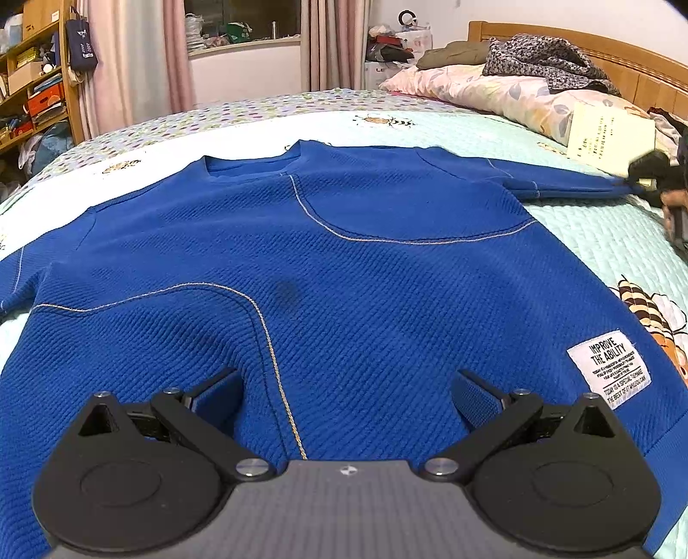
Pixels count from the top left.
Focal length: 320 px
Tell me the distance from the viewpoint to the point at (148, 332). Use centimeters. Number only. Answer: 15.3
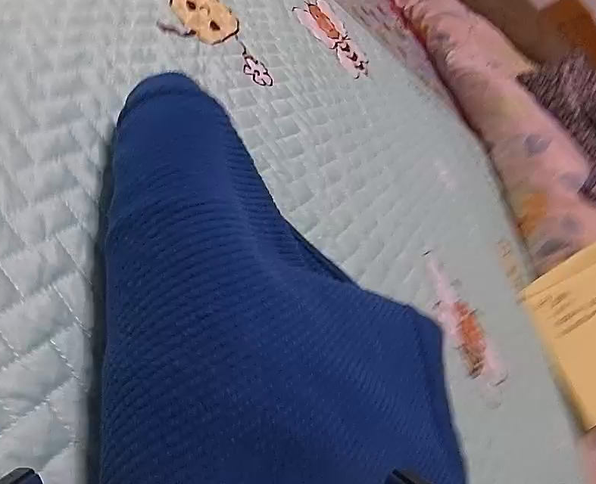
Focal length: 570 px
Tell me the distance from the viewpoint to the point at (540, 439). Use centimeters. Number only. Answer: 54.1
